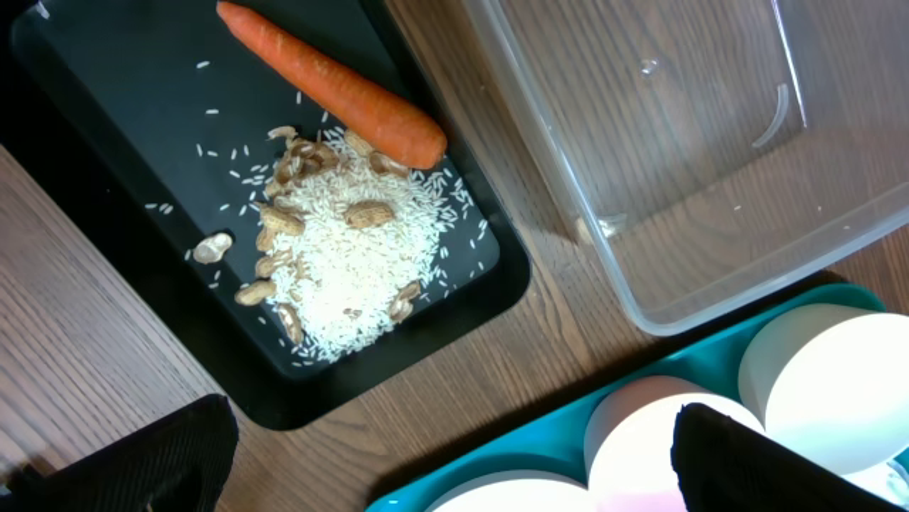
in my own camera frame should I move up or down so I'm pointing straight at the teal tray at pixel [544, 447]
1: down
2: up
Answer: 1
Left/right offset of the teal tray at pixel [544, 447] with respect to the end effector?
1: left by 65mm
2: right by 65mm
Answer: 2
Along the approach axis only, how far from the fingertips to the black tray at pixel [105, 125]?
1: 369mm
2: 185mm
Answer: 2
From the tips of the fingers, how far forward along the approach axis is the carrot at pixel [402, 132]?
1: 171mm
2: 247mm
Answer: 1
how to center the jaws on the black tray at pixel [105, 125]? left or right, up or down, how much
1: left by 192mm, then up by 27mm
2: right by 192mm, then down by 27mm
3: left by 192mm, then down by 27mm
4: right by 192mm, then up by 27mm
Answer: 1
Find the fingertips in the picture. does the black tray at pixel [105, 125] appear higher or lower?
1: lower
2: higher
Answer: 2
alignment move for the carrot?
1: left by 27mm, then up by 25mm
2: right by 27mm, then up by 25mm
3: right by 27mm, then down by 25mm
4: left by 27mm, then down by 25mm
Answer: 1
